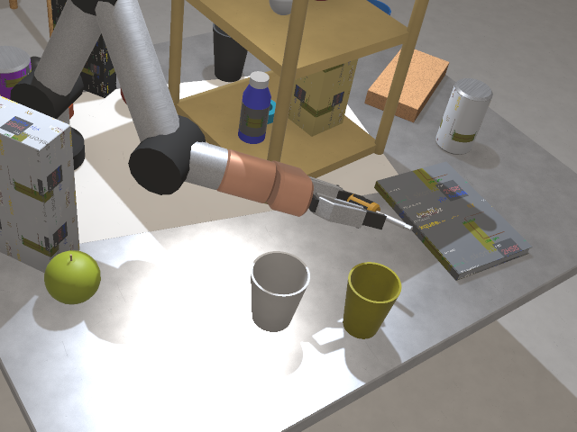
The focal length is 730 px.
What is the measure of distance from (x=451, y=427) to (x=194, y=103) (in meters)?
0.946

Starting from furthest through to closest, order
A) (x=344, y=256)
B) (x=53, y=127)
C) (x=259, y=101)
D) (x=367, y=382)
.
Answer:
(x=259, y=101)
(x=344, y=256)
(x=367, y=382)
(x=53, y=127)

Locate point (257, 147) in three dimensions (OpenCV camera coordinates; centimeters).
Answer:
(-5.1, -11.3, 119.8)

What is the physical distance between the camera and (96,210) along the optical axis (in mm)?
1065

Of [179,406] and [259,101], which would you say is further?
[259,101]

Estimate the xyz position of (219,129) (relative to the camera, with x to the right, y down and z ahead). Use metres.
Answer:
(-0.115, -0.145, 1.218)

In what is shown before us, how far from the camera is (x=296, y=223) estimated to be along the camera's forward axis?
1106 mm

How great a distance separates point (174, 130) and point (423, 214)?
0.438m

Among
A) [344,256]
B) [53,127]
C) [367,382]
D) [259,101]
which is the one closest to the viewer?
[53,127]

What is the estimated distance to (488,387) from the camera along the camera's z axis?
5.755 ft

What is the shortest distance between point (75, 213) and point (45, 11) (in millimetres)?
1995

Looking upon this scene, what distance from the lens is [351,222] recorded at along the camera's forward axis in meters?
0.923

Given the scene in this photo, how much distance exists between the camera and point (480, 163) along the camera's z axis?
1.284 m

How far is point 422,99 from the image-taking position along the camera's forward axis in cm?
134.9

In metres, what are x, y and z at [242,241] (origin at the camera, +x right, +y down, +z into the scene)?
(-0.066, 0.037, 1.062)

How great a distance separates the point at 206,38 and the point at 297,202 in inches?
25.93

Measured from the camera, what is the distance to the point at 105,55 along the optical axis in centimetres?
120.7

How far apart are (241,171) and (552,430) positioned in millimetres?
1164

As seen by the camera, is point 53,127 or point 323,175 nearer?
point 53,127

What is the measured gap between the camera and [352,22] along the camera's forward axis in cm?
109.8

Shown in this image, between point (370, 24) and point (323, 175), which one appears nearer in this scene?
point (370, 24)

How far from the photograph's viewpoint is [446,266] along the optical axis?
107.8cm

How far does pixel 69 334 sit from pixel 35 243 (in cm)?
12.6
